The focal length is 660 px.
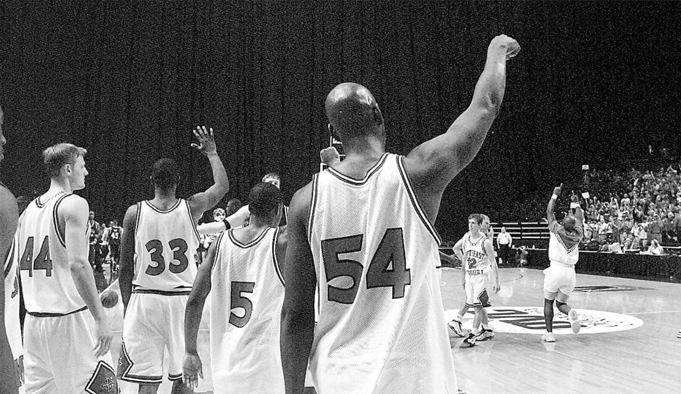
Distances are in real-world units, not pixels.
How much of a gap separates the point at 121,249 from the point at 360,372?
2807 millimetres

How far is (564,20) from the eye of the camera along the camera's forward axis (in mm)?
26422

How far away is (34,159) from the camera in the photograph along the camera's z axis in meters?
19.1

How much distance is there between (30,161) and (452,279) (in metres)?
12.5

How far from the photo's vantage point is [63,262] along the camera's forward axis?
3645 mm

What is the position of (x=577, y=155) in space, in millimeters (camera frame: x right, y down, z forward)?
(10140, -1785, 28203)

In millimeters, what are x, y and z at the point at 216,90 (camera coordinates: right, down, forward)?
(-4045, -3469, 21453)

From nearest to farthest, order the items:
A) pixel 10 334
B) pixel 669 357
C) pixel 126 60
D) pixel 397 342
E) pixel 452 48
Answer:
pixel 397 342, pixel 10 334, pixel 669 357, pixel 126 60, pixel 452 48

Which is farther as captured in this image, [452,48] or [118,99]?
[452,48]

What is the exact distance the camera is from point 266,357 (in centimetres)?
310

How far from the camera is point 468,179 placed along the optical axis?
27094 mm

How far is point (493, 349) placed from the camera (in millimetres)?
7906

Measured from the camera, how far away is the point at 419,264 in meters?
1.91

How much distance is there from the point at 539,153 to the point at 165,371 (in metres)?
25.4

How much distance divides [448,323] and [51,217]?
643 centimetres

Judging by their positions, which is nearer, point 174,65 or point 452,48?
point 174,65

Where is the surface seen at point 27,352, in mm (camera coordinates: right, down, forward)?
(-1700, 847, 3586)

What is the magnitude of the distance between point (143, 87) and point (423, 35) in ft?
32.8

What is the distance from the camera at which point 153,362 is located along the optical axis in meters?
3.99

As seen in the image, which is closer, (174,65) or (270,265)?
(270,265)

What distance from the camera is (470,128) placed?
1880mm

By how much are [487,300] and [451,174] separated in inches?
260

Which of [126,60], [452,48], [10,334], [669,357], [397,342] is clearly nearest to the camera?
[397,342]
